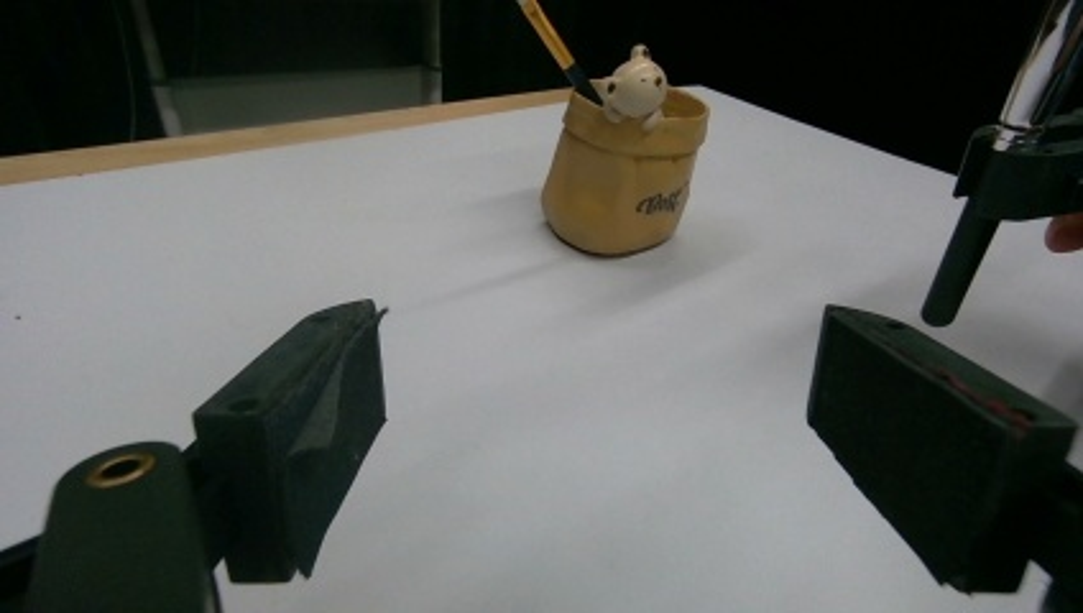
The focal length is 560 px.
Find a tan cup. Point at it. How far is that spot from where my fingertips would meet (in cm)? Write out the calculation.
Where the fingertips would meet: pixel (589, 344), depth ≈ 11.4 cm
Tan cup: pixel (614, 192), depth ≈ 28.5 cm
Ahead = object depth - fingertip depth = 28.5 - 11.4 = 17.1 cm
Right of the fingertips ≈ 2.7 cm
Down from the fingertips ≈ -6.6 cm
Straight-line distance = √(ahead² + right² + down²) = √(17.1² + 2.7² + (-6.6)²) = 18.5 cm
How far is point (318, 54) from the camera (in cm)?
152.9
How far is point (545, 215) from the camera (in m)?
0.322
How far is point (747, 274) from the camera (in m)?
0.313
